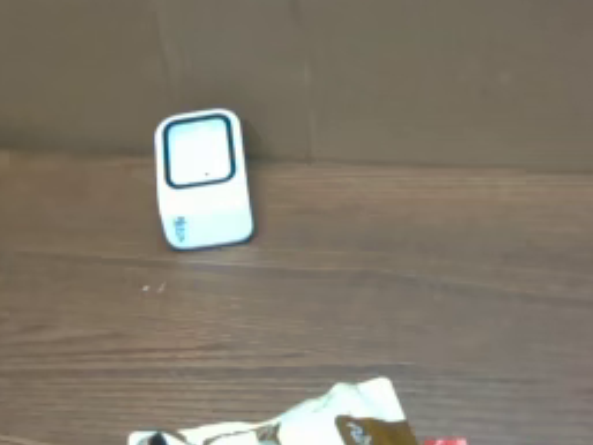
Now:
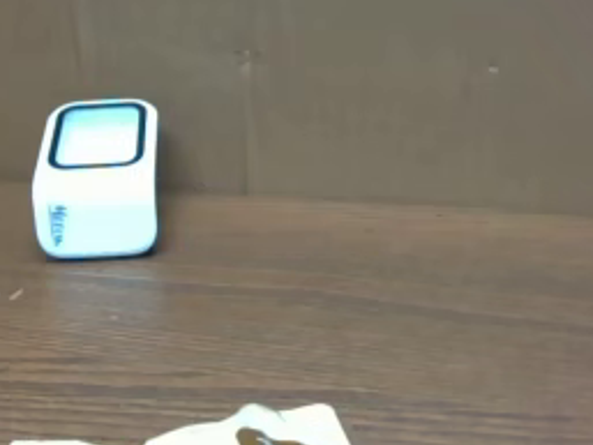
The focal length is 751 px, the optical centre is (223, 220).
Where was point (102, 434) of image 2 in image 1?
[249, 408]
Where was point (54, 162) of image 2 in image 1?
[170, 181]
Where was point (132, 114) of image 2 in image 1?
[221, 125]
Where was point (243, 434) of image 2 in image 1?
[338, 421]
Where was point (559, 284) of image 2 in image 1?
[548, 254]
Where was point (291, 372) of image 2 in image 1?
[361, 350]
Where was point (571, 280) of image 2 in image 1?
[557, 249]
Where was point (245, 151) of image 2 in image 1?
[309, 132]
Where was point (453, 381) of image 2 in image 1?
[467, 352]
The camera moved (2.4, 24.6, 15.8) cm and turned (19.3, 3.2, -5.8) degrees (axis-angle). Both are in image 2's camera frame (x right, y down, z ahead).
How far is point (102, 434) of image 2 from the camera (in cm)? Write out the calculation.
Same point in image 1: (249, 408)
Lens distortion: small
Corrected for the turn = (249, 408) rotated by (-19.3, -3.2, 5.8) degrees = (171, 714)
Parallax in y = 714 - 434 = 280 px
Pixels from centre = 714 - 220 = 494 px
Depth = (focal length × move down - pixels from centre × move ahead) / parallax = (751 × 24.6 - 494 × 15.8) / 280 = (18474.6 - 7805.2) / 280 = 10669.4 / 280 = 38.1 cm
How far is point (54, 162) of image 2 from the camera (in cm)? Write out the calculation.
Same point in image 1: (170, 181)
Lens distortion: small
Corrected for the turn = (170, 181) rotated by (-19.3, -3.2, 5.8) degrees = (115, 432)
Parallax in y = 432 - 162 = 270 px
Pixels from centre = 432 - 220 = 212 px
Depth = (focal length × move down - pixels from centre × move ahead) / parallax = (751 × 24.6 - 212 × 15.8) / 270 = (18474.6 - 3349.6) / 270 = 15125 / 270 = 56.0 cm
